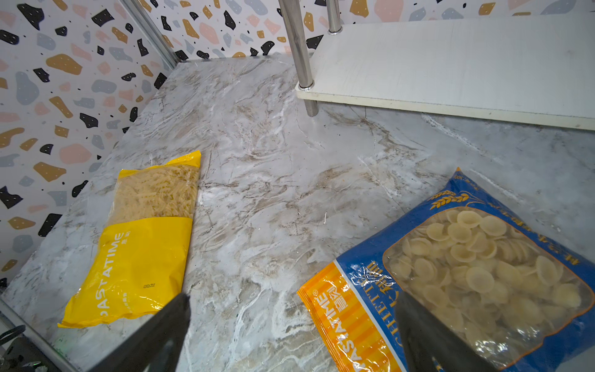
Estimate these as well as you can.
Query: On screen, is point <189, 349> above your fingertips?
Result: no
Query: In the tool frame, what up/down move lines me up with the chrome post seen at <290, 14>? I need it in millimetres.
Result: 155 mm up
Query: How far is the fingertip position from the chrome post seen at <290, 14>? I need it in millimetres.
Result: 336 mm
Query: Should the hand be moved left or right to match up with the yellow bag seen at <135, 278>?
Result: left
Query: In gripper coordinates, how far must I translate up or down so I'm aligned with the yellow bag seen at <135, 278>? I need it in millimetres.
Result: 173 mm down
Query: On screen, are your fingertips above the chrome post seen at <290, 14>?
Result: no
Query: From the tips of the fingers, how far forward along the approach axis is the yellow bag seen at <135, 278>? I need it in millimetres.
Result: 163 mm
